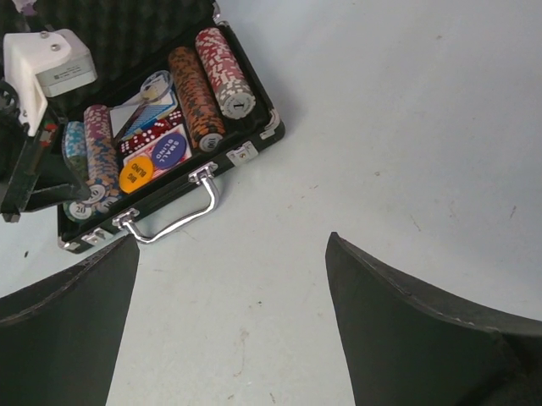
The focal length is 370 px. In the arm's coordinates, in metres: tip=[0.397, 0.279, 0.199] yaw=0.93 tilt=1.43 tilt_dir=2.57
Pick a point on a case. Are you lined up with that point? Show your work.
Case: pixel (129, 30)
Spot straight below the gripper: (333, 326)
Offset right in the picture ≈ -0.192 m
Offset up in the picture ≈ 0.377 m
Picture right, in the arm's axes = (cos(yaw), sin(yaw)) = (cos(0.93), sin(0.93)) = (0.598, 0.802)
Picture up, in the arm's axes = (-sin(yaw), cos(yaw)) = (-0.802, 0.598)
Move = offset right * picture right + offset up * picture up = -0.192 * (0.598, 0.802) + 0.377 * (-0.802, 0.598) = (-0.417, 0.071) m
Target = tip + move = (0.397, 0.279) + (-0.417, 0.071) = (-0.020, 0.350) m
Length of the move = sqrt((-0.417)^2 + 0.071^2) = 0.423 m
Lined up (within 0.02 m)? 0.423 >= 0.02, so no
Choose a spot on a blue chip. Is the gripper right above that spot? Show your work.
Blue chip: pixel (169, 148)
Spot straight below the gripper: (333, 326)
Offset right in the picture ≈ -0.153 m
Offset up in the picture ≈ 0.208 m
Picture right, in the arm's axes = (cos(yaw), sin(yaw)) = (cos(0.93), sin(0.93)) = (0.598, 0.802)
Picture up, in the arm's axes = (-sin(yaw), cos(yaw)) = (-0.802, 0.598)
Move = offset right * picture right + offset up * picture up = -0.153 * (0.598, 0.802) + 0.208 * (-0.802, 0.598) = (-0.258, 0.002) m
Target = tip + move = (0.397, 0.279) + (-0.258, 0.002) = (0.139, 0.281) m
Length of the move = sqrt((-0.258)^2 + 0.002^2) = 0.258 m
Lined up (within 0.02 m)? 0.258 >= 0.02, so no
